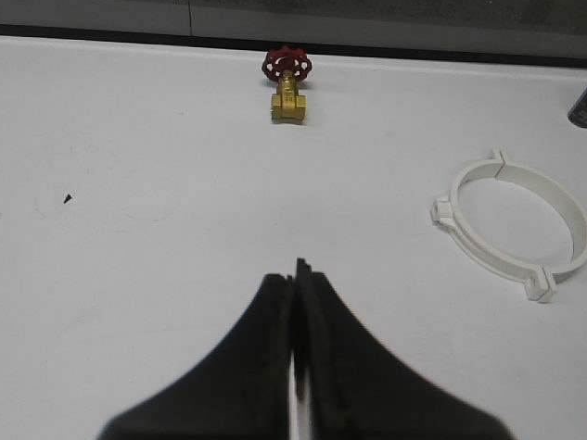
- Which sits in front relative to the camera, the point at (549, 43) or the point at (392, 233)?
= point at (392, 233)
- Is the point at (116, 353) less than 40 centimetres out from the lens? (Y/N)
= Y.
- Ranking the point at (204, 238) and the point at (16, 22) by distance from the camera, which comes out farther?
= point at (16, 22)
